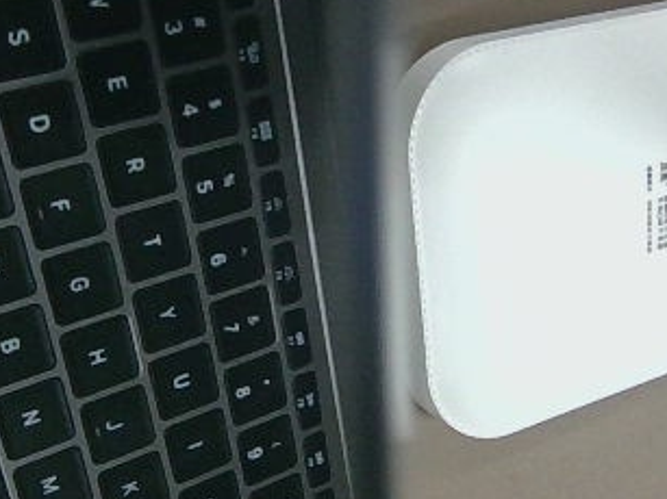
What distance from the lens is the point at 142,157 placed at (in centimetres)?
24.2

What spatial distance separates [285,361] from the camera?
27.5 centimetres

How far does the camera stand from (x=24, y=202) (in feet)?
0.757

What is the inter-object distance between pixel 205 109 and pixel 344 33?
0.043 m

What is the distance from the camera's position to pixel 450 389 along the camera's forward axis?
295 mm

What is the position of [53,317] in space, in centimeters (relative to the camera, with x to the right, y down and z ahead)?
(-6.7, 1.6, 24.0)

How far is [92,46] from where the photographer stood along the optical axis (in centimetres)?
23.0

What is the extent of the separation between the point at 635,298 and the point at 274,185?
128mm

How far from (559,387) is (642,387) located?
0.192 ft

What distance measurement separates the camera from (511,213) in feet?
0.949

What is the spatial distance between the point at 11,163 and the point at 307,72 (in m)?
0.077

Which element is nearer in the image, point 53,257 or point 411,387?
point 53,257

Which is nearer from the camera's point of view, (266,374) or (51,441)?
(51,441)

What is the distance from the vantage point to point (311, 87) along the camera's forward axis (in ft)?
0.852

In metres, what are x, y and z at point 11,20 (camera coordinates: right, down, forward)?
(-0.070, -0.050, 0.220)

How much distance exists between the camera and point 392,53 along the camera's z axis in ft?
0.901

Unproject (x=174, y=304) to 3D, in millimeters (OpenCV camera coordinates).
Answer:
(-40, 14, 255)

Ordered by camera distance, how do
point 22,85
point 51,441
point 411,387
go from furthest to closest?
point 411,387, point 51,441, point 22,85

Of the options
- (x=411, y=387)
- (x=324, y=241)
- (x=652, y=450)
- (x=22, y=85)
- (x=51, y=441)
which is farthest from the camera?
(x=652, y=450)

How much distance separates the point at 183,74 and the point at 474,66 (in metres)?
0.081

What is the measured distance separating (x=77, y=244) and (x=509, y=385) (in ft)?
0.453

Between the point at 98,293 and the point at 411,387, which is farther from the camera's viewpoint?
the point at 411,387

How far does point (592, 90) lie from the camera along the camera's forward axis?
0.292 meters
